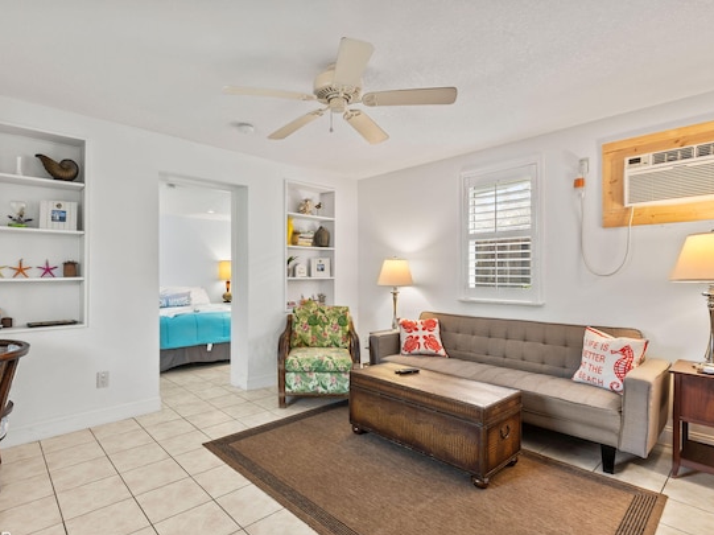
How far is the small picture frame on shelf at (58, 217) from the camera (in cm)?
301.2
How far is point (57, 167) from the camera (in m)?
2.98
